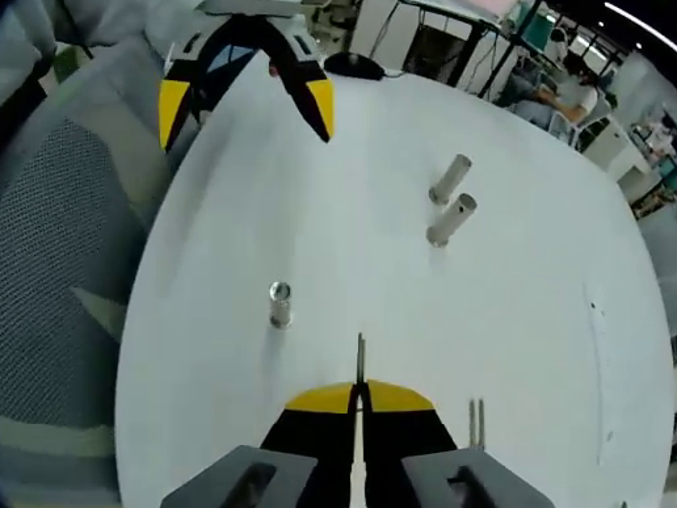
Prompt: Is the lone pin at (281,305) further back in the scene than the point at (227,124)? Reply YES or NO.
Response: NO

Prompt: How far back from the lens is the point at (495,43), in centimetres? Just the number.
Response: 124.6

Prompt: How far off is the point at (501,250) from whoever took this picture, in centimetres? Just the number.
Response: 29.4

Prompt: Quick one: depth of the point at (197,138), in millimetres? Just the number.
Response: 292

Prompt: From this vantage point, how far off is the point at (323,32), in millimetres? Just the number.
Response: 2245

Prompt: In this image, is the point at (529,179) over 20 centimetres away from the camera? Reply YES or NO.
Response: YES

